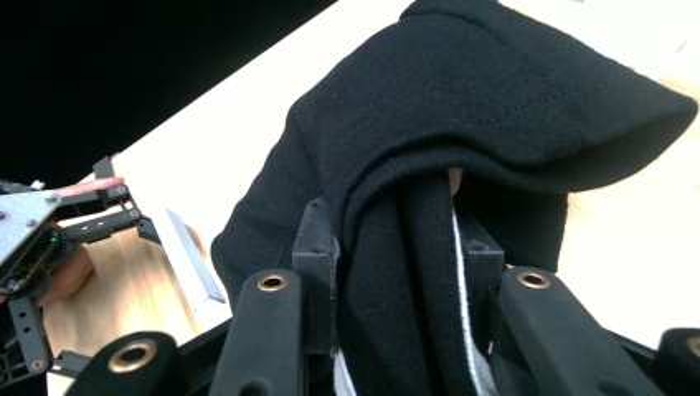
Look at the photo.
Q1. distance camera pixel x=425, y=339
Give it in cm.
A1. 6.7 cm

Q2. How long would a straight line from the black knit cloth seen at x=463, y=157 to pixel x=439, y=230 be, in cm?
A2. 1.5 cm

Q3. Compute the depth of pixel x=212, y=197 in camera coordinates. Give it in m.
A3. 0.318 m

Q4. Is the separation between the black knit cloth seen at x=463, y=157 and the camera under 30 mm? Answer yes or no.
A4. No

